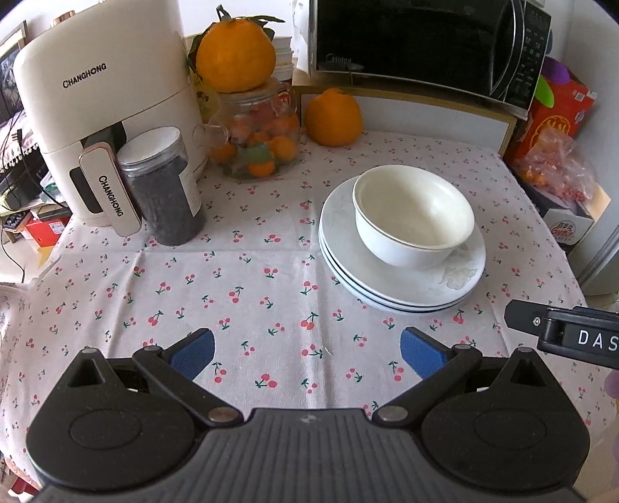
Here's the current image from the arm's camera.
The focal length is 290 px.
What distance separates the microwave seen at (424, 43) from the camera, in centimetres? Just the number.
34.1
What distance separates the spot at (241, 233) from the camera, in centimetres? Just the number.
32.1
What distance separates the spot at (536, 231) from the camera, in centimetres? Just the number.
34.2
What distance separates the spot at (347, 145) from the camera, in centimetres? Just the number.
45.3
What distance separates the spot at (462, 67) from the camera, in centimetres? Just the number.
36.5
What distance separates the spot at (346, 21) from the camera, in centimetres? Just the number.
32.0
